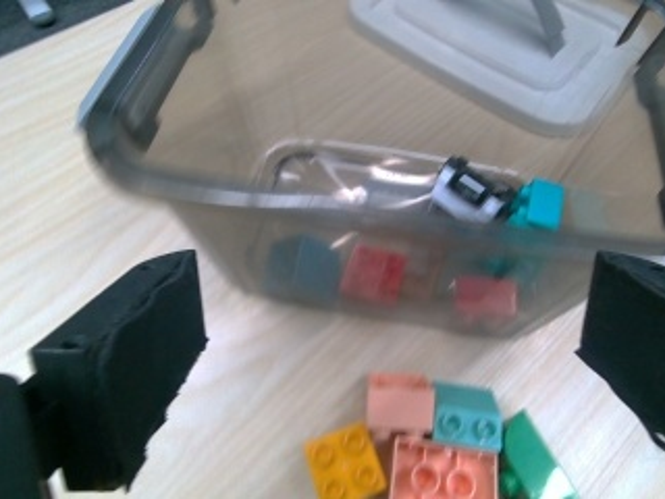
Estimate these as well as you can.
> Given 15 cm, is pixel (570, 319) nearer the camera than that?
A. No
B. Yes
A
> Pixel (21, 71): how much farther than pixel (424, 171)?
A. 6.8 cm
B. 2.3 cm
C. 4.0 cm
A
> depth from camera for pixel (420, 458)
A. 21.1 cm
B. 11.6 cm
A
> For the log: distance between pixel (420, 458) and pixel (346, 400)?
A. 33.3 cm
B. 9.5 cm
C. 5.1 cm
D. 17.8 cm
C
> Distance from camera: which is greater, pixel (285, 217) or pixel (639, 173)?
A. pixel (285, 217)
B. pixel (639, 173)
B
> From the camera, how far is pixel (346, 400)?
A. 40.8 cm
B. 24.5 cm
B
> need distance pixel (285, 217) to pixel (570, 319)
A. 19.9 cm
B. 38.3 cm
A
